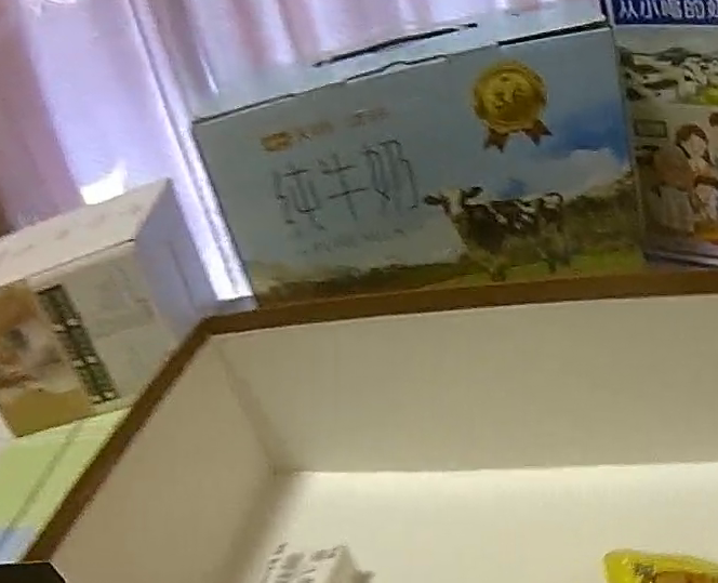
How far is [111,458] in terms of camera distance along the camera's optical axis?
14.37 inches

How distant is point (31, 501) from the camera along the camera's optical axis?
1.825ft

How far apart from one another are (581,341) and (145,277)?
0.330 metres

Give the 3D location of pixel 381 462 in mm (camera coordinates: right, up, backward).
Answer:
(12, -99, -463)

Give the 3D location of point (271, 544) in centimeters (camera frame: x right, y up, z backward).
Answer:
(-5.1, -14.1, -44.2)

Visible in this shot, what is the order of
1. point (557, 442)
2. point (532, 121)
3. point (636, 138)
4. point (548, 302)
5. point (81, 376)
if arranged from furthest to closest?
point (81, 376) > point (636, 138) > point (532, 121) > point (557, 442) > point (548, 302)

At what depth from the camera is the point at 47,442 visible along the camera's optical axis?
62.2cm

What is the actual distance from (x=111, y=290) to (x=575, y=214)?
1.092 feet

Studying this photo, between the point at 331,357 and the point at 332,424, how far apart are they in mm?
48

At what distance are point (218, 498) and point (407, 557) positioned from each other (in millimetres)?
113

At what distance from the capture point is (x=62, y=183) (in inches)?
65.63

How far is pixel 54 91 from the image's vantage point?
1.574 metres

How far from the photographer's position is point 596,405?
1.296ft

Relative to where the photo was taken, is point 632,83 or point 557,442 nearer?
point 557,442

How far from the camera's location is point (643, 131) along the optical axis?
1.794 feet

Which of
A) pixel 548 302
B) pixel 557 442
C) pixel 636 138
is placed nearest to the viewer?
pixel 548 302

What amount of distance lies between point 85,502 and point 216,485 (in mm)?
105

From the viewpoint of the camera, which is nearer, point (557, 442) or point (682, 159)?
point (557, 442)

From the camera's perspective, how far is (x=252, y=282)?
568 mm

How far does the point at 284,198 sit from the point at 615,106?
8.72 inches

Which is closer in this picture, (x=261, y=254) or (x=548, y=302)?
(x=548, y=302)

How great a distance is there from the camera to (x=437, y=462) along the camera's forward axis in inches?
17.69

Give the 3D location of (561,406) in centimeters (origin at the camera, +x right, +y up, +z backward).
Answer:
(10.3, -5.7, -40.1)
